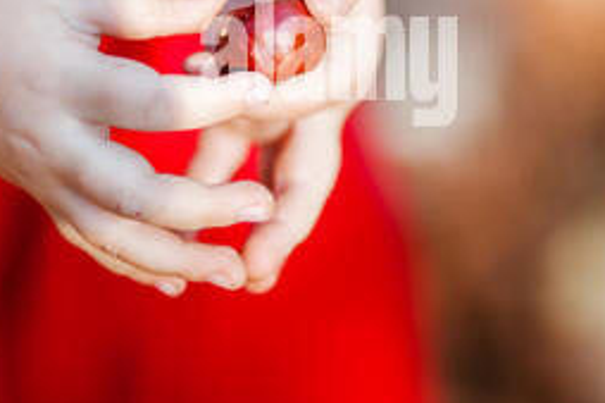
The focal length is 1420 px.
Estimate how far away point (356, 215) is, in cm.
43.1
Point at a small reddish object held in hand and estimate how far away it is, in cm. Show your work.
Position in the image: (267, 39)
Edges: (210, 41), (322, 36)
Apparent size = √((322 - 210)² + (41 - 36)²) = 112 px
Actual size ≈ 2.8 cm
Depth = focal length × actual size / apparent size = 1420 × 2.8 / 112 = 35.5 cm
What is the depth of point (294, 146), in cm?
40.1
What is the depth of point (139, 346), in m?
0.409
